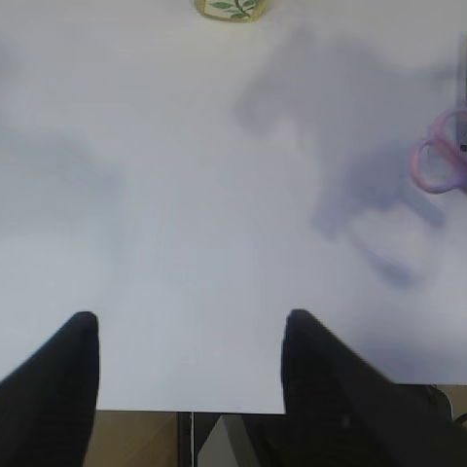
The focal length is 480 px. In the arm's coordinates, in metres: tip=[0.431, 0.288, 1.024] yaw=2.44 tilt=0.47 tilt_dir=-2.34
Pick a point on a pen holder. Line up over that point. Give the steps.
Pen holder: at (230, 14)
Going straight down, the gripper lands at: (173, 290)
Gap right in the image ≈ 0.043 m
Gap up in the image ≈ 0.219 m
Image right, in the arm's axes = (cos(yaw), sin(yaw)) = (cos(2.44), sin(2.44)) = (-0.764, 0.645)
Image up, in the arm's axes = (-sin(yaw), cos(yaw)) = (-0.645, -0.764)
Move = gap right * image right + gap up * image up = 0.043 * (-0.764, 0.645) + 0.219 * (-0.645, -0.764) = (-0.174, -0.140) m
Target = tip + move = (0.431, 0.288) + (-0.174, -0.140) = (0.257, 0.148) m
Length of the move = sqrt((-0.174)^2 + (-0.140)^2) = 0.223 m
Lined up before moving (within 0.02 m)? 0.223 >= 0.02, so no
